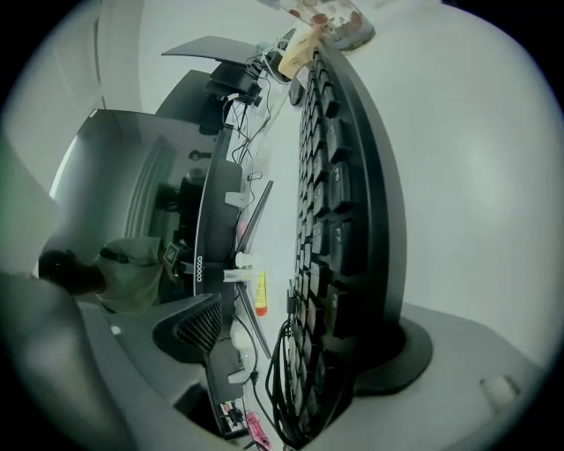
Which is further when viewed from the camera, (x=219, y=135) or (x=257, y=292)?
(x=219, y=135)

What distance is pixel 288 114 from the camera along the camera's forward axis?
0.757 feet

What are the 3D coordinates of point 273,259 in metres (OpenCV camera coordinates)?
(-0.014, 0.054, 0.217)

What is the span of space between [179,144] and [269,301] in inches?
14.29

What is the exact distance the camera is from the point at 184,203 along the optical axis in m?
0.211

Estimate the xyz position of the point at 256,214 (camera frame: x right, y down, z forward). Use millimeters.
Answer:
(-52, -25, 270)

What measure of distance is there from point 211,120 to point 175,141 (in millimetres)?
520

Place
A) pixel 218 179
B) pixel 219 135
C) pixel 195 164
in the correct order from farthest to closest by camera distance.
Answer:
pixel 218 179, pixel 219 135, pixel 195 164

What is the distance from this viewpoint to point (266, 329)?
0.214m

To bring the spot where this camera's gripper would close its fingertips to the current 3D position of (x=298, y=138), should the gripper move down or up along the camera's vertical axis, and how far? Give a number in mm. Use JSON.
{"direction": "up", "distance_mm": 197}

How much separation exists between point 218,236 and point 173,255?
143 millimetres

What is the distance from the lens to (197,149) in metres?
0.236

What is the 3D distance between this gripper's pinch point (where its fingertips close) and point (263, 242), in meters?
0.148

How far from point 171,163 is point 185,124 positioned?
11.4 centimetres

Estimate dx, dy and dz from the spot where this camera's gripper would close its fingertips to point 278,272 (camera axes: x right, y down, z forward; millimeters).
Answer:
(2, 19, 95)

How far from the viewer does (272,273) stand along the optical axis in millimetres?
215

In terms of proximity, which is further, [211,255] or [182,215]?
[211,255]

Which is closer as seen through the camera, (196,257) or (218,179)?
(196,257)

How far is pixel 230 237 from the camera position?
35.2 cm

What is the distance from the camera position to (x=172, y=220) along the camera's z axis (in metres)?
0.193

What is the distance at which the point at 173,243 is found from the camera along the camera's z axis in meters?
0.189

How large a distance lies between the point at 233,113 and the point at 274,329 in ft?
3.598

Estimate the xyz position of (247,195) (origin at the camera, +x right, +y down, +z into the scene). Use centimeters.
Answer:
(-9.7, -8.8, 35.7)

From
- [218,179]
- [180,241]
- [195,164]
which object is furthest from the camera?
[218,179]

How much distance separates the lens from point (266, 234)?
0.808 feet

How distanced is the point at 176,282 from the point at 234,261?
0.473 feet

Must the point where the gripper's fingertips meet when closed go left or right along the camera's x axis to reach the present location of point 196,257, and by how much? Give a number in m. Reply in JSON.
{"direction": "left", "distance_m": 0.144}
